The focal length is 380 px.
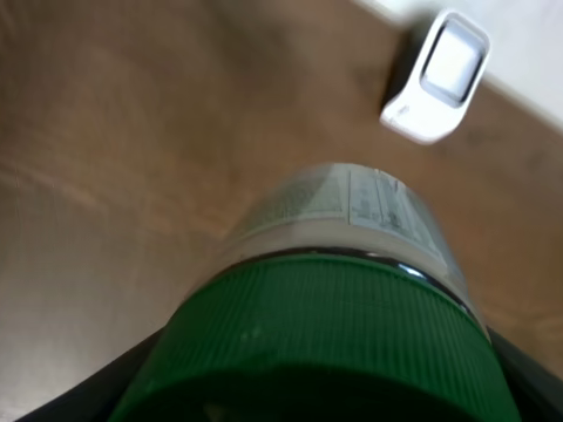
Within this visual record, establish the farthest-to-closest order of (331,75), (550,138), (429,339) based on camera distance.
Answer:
(550,138) > (331,75) > (429,339)

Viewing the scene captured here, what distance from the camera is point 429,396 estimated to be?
0.050 m

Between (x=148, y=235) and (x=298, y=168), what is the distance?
16.7cm

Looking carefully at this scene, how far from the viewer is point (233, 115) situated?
0.402 m

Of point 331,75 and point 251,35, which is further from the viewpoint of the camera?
point 331,75

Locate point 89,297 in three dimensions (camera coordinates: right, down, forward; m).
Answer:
(-0.164, 0.074, 0.344)

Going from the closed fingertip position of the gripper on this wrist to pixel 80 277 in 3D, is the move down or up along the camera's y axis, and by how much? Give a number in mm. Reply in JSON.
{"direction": "down", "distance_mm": 23}

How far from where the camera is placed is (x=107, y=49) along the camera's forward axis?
36.7 centimetres

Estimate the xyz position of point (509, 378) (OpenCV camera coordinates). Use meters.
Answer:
(0.041, 0.030, 0.064)

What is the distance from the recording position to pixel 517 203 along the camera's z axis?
0.535 m

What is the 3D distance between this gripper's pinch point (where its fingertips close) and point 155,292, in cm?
29.7

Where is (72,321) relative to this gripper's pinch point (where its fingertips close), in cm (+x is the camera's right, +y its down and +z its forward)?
(-18.4, 6.0, 24.3)

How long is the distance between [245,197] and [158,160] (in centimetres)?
9.0

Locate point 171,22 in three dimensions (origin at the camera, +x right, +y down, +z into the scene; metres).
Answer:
(-0.108, -0.187, 0.389)

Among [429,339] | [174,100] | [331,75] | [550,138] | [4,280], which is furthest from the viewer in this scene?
[550,138]

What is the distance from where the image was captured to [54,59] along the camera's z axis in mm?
352

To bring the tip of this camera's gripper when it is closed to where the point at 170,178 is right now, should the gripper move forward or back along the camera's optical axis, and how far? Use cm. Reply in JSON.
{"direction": "forward", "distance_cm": 28.1}

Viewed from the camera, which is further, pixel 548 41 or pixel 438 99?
pixel 548 41

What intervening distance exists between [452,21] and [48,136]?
420 mm

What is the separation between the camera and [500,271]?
0.510 meters

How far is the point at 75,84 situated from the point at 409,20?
39.7cm

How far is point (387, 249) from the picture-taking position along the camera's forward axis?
0.074m

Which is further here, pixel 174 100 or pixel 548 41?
pixel 548 41

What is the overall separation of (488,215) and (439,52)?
24.1 cm

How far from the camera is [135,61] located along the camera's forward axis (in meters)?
0.374

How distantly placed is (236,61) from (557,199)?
53.5 cm

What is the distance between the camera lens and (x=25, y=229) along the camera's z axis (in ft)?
1.095
